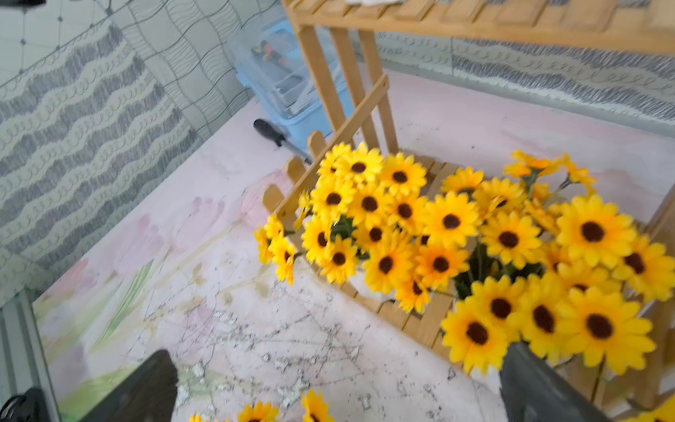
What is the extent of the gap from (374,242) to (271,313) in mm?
213

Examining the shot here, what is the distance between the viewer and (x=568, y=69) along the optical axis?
0.455m

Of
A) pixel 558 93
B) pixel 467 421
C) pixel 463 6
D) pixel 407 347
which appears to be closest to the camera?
pixel 463 6

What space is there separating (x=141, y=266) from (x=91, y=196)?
18.9 cm

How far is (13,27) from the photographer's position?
0.444 m

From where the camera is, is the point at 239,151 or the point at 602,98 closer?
the point at 602,98

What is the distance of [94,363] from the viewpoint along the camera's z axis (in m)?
0.479

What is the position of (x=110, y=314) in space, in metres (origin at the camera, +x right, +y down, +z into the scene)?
(-0.339, 0.142, 0.516)

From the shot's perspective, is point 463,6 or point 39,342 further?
point 39,342

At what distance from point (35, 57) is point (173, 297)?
0.392 metres

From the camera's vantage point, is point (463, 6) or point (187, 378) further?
point (187, 378)

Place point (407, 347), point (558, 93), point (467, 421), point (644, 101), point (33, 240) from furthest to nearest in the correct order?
point (33, 240), point (558, 93), point (644, 101), point (407, 347), point (467, 421)

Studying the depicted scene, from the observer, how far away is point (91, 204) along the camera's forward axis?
0.621 metres

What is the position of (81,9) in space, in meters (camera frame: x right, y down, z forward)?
(-0.397, -0.290, 0.487)

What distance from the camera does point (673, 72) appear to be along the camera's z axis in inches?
15.01

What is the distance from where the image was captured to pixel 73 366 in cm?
48.6

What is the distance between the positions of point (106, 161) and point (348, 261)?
55.8 centimetres

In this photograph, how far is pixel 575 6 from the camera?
0.520ft

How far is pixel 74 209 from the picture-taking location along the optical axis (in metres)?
0.606

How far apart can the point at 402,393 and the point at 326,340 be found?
0.096 metres

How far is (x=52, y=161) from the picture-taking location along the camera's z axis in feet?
1.798

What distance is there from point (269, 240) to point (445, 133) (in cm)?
32.6

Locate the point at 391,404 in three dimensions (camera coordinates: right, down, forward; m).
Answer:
(0.053, 0.174, 0.350)
